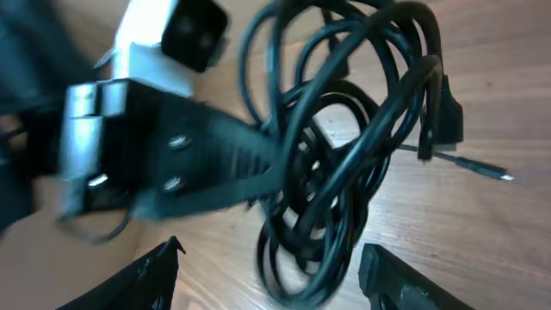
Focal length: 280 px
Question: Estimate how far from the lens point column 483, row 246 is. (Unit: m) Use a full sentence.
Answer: In camera coordinates, point column 483, row 246 has a depth of 0.316m.

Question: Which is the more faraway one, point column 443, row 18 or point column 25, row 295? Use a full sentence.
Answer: Of point column 443, row 18 and point column 25, row 295, the more remote from the camera is point column 25, row 295.

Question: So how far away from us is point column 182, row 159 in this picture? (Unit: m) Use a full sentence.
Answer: From the lens, point column 182, row 159 is about 0.140m away.

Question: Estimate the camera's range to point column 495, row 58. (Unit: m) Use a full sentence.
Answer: Point column 495, row 58 sits 0.364m from the camera.

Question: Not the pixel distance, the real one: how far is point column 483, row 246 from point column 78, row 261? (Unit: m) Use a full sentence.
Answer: Point column 483, row 246 and point column 78, row 261 sit about 0.908m from each other.

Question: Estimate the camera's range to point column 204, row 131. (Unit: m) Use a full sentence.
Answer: Measured from the camera, point column 204, row 131 is 0.138m away.

